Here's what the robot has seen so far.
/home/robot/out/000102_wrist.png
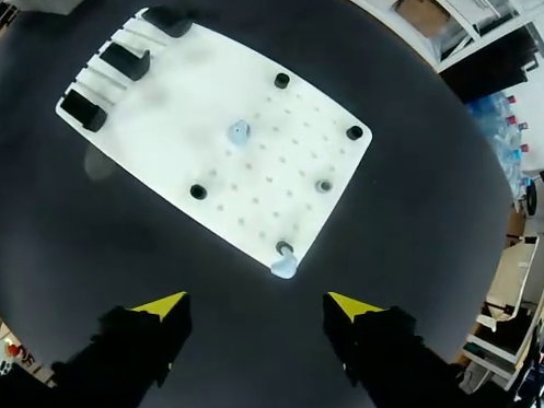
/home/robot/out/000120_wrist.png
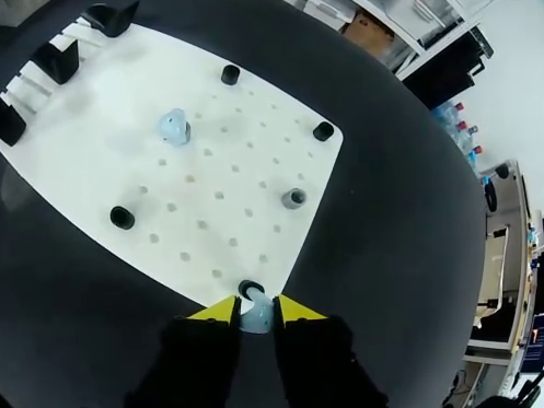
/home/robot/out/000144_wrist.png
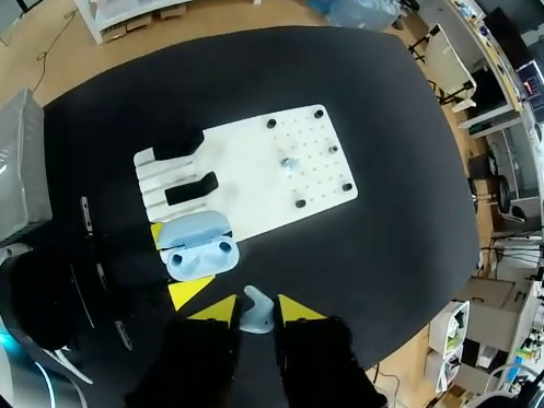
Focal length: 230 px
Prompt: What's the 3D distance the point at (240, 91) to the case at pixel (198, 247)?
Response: Roughly 269 millimetres.

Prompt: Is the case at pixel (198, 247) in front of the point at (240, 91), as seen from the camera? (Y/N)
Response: Y

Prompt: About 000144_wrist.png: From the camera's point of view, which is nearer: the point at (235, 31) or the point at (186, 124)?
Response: The point at (186, 124) is nearer the lens.

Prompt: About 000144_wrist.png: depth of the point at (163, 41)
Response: 1049 millimetres or so.

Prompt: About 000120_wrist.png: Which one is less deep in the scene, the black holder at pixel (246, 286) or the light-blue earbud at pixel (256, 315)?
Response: The light-blue earbud is nearer.

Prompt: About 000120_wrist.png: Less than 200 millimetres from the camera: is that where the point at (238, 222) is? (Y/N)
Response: Y

